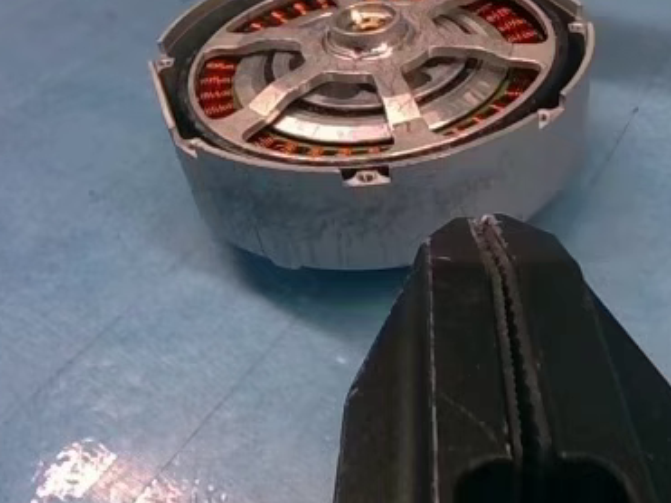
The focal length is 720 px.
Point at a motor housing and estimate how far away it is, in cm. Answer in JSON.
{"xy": [369, 208], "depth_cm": 13.5}
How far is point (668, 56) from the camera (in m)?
0.213
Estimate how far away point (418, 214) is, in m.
0.138
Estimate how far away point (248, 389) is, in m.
0.137
